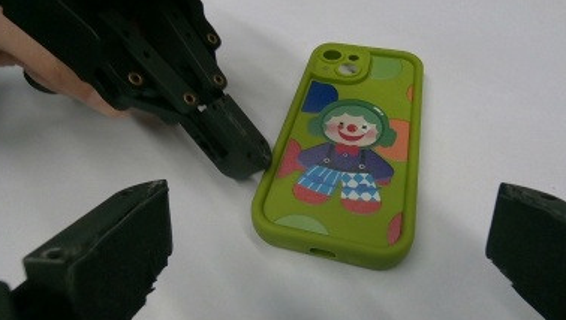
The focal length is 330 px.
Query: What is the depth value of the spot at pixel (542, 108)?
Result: 7.6 inches
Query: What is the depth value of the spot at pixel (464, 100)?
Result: 8.0 inches
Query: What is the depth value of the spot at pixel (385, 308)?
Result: 5.2 inches
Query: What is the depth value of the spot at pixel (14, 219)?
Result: 7.0 inches
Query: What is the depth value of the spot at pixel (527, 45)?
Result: 9.2 inches
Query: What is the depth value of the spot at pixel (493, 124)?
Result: 7.4 inches
